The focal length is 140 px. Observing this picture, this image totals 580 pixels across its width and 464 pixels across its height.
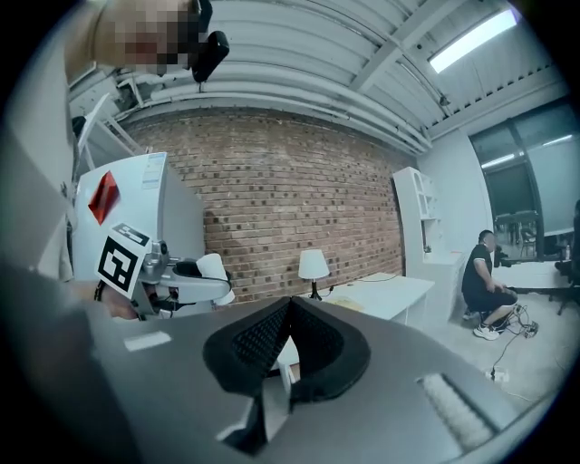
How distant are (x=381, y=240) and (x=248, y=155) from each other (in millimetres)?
1577

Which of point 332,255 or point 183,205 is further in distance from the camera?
point 332,255

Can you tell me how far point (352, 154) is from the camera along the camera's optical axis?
1.368 metres

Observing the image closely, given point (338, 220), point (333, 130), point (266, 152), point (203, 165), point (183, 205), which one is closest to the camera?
point (183, 205)

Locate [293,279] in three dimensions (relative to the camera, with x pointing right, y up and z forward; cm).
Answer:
(0.7, -38.7, 103.2)

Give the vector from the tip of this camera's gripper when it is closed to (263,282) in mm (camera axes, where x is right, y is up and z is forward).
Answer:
(-208, -333, 856)

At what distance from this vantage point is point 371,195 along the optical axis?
138.2 cm

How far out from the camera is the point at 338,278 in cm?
115.5

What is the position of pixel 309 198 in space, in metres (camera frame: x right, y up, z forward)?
(0.147, 0.277, 1.145)

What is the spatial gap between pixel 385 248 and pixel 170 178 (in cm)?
185.5

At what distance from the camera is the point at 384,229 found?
140.1cm

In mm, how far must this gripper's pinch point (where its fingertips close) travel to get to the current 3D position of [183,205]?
654

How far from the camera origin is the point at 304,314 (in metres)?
0.087

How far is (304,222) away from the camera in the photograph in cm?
110.9

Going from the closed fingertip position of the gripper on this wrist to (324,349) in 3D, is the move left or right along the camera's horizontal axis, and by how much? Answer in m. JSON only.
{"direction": "right", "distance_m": 0.026}

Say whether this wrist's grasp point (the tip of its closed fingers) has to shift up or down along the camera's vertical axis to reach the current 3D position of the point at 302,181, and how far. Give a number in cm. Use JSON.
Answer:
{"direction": "up", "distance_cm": 47.3}

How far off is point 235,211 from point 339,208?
904mm

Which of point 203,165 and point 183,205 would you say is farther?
point 203,165

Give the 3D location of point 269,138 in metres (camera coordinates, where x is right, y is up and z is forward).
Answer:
(-0.205, 0.834, 1.090)

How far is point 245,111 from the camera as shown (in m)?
1.046

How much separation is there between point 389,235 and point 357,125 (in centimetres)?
146.8

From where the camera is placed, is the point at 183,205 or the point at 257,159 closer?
the point at 183,205

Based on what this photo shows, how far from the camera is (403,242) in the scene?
1.507 meters

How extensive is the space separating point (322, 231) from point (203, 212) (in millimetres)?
925

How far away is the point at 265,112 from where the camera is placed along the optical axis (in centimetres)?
110.9

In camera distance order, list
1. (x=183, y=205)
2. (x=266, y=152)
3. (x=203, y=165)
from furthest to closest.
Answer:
(x=266, y=152), (x=203, y=165), (x=183, y=205)

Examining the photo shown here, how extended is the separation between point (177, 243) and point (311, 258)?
2.395 ft
